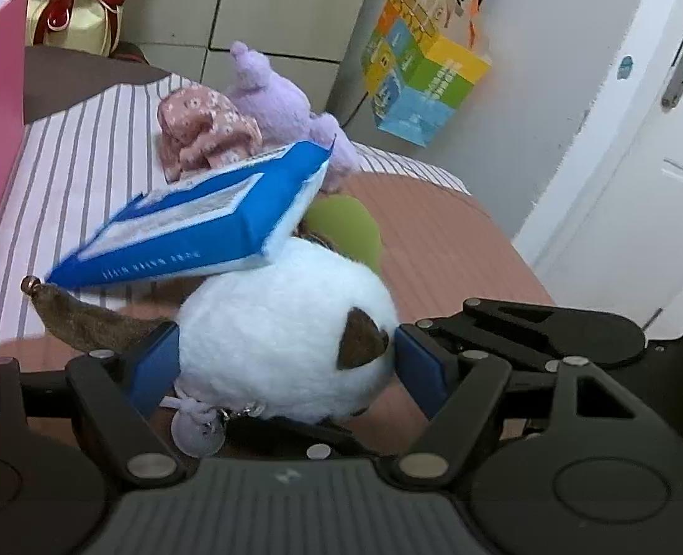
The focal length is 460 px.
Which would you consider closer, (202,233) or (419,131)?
(202,233)

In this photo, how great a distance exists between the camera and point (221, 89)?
96.2cm

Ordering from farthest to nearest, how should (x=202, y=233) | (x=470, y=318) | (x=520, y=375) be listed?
(x=470, y=318) > (x=202, y=233) > (x=520, y=375)

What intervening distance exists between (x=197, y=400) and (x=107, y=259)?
6.6 centimetres

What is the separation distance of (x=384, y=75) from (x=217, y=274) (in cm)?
70.4

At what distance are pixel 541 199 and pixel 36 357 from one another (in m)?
0.65

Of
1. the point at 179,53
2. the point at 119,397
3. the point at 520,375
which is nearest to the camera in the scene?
the point at 119,397

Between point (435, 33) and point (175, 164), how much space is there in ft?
1.75

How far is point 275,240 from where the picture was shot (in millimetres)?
150

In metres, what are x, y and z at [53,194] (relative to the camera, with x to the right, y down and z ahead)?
(-0.160, -0.044, 0.221)

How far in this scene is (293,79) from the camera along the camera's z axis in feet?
3.39

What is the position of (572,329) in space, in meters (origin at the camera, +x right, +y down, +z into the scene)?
(0.092, 0.023, 0.168)

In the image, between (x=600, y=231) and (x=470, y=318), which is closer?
(x=470, y=318)

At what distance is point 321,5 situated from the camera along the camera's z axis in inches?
35.92

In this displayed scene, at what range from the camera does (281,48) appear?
3.130 ft

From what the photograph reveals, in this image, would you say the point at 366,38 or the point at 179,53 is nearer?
the point at 179,53

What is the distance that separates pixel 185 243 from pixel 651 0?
65.3 cm

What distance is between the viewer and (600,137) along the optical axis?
580 millimetres

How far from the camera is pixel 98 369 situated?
0.09m

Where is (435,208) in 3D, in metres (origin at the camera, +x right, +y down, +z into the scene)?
(0.079, -0.056, 0.377)

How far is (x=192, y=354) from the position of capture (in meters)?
0.14

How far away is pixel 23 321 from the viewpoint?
0.17m

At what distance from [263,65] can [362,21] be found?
35.17 inches
